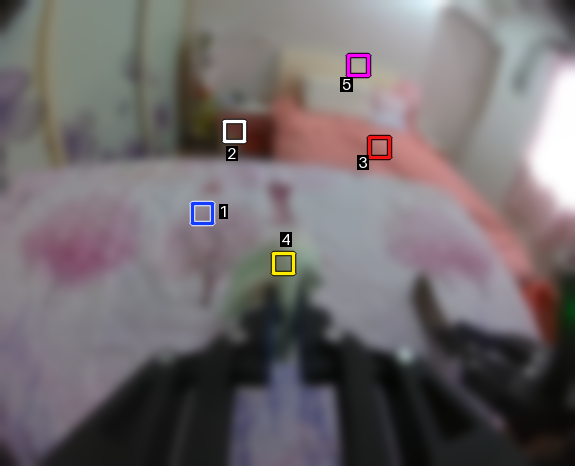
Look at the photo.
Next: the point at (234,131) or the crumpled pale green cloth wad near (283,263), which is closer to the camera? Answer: the crumpled pale green cloth wad near (283,263)
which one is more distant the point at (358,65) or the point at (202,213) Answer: the point at (358,65)
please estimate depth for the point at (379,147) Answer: 1.40 metres
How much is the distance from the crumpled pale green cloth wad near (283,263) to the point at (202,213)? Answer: 0.20 metres
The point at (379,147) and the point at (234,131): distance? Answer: 1.14 metres
